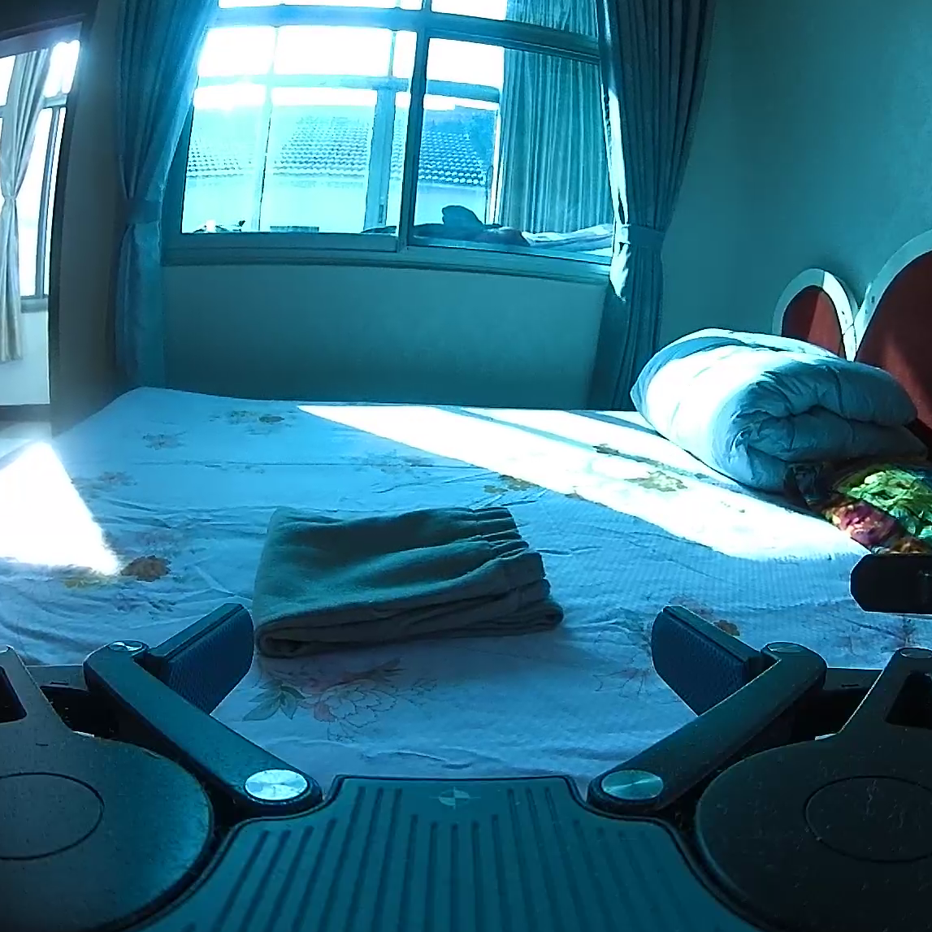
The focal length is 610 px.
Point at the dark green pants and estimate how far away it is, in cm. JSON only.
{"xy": [402, 581], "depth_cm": 58.6}
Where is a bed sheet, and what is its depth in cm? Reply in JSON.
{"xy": [455, 700], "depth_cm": 46.4}
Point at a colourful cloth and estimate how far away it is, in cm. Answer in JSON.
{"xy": [919, 500], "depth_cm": 82.2}
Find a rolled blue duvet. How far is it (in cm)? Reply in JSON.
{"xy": [771, 407], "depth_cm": 104.4}
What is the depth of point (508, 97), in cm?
219.8
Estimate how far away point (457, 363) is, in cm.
204.0
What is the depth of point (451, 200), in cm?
233.4
